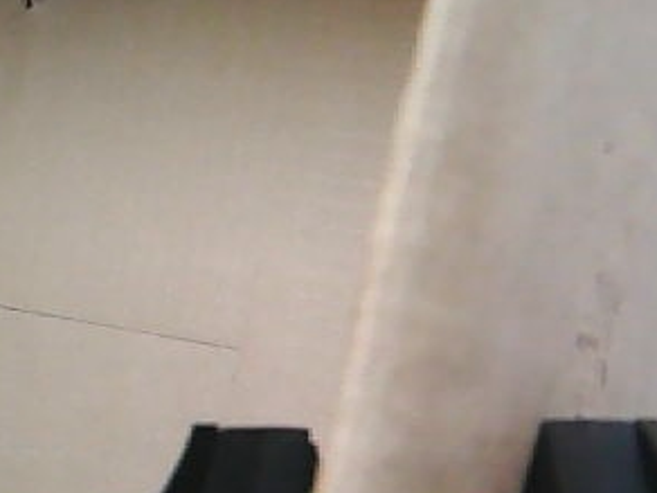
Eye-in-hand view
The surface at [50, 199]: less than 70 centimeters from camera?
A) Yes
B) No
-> A
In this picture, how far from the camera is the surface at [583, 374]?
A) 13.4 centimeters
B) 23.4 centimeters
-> A
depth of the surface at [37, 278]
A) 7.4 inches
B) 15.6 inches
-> B
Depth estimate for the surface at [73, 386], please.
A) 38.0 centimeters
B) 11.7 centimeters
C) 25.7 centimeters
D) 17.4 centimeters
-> A
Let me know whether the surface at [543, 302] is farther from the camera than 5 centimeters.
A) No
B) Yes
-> B
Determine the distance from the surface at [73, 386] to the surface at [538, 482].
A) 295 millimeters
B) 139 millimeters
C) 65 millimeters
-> A
